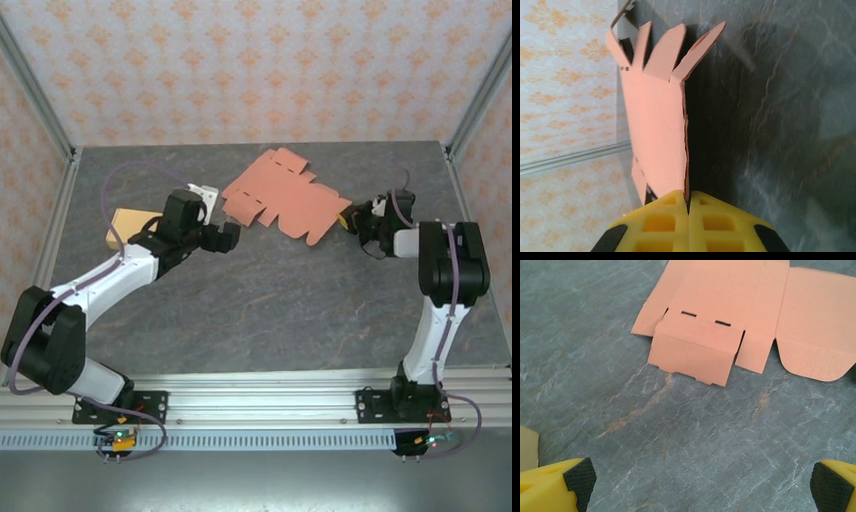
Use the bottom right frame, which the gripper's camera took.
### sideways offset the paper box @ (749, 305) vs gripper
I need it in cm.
6.0 right

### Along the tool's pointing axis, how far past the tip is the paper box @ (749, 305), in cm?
24.4

